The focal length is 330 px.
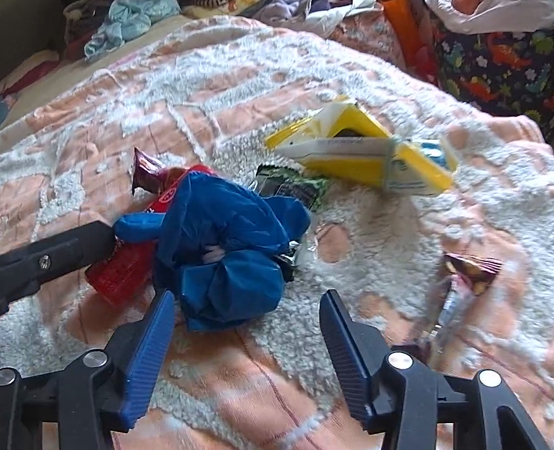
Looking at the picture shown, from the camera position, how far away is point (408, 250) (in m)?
0.161

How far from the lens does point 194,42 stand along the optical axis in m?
0.500

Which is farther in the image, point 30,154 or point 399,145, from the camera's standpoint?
point 30,154

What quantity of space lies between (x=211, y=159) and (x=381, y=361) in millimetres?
188

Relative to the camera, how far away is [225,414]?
12.1cm

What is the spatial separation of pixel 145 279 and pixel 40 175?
0.313 m

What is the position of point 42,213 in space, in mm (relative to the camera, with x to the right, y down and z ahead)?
(-215, -10, 242)

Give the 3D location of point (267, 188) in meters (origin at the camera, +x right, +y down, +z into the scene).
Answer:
(-0.006, -0.021, 0.191)

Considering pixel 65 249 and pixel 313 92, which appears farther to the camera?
pixel 313 92

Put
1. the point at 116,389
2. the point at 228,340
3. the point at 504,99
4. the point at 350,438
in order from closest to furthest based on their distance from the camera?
the point at 116,389 < the point at 350,438 < the point at 228,340 < the point at 504,99

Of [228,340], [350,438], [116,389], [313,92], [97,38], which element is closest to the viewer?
[116,389]

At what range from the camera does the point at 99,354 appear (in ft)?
0.235

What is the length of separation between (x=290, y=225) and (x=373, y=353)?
0.084 meters

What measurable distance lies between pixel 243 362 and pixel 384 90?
0.233 metres

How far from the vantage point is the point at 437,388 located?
64 millimetres

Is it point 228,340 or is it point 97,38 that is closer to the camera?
point 228,340

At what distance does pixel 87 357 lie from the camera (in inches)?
2.75

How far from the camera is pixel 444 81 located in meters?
0.988

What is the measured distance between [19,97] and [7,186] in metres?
1.155

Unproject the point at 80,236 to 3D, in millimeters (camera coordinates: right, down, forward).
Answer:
(-85, 6, 123)

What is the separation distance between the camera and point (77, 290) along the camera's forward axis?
17.0 cm

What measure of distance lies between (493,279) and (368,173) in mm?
94

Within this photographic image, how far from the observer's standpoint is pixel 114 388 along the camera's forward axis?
66mm
